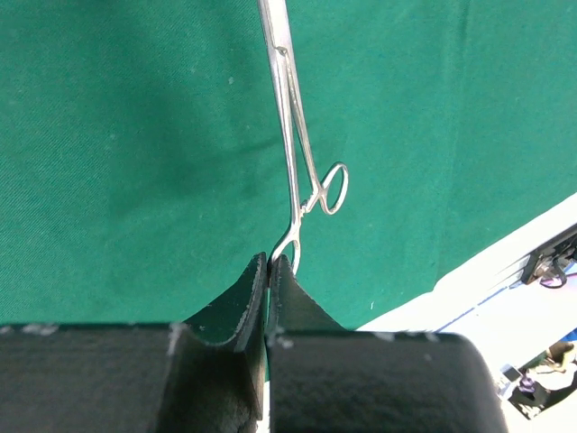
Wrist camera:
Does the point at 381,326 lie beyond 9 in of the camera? Yes
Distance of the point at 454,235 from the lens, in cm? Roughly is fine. Maybe 32 cm.
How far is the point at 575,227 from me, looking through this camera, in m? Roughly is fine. 0.46 m.
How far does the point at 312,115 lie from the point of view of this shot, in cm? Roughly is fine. Roughly 18 cm from the viewpoint.
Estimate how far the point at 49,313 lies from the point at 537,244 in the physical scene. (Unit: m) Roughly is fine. approx 0.50 m
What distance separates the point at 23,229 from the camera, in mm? Estimated at 142 mm.
